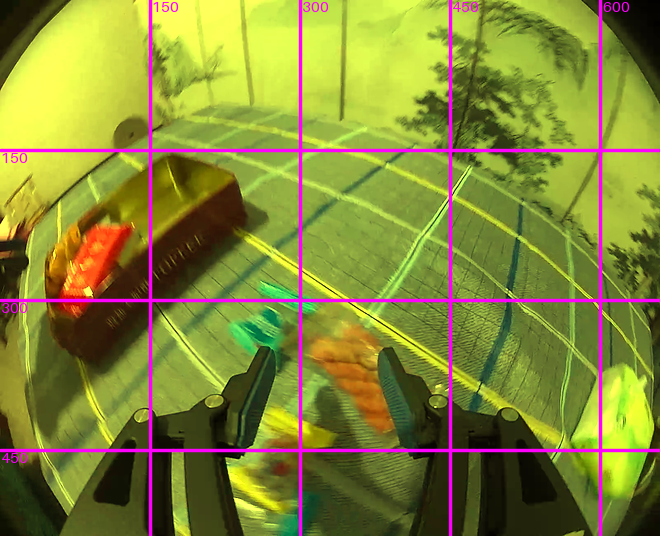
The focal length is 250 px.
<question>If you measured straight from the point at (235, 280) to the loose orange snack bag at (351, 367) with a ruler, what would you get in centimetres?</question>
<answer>Straight line: 11.8 cm.</answer>
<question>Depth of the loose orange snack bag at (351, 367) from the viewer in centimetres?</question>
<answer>It's roughly 15.1 cm from the lens.</answer>
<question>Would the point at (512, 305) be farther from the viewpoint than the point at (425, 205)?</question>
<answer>No</answer>
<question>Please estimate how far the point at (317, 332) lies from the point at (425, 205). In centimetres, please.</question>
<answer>I'd say 20.0 cm.</answer>
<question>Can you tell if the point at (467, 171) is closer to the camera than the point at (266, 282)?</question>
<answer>No</answer>
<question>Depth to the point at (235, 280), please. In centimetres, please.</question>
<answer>Roughly 20.2 cm from the viewpoint.</answer>
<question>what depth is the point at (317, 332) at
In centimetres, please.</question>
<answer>Roughly 16.5 cm.</answer>
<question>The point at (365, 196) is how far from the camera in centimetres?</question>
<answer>Close to 27.2 cm.</answer>
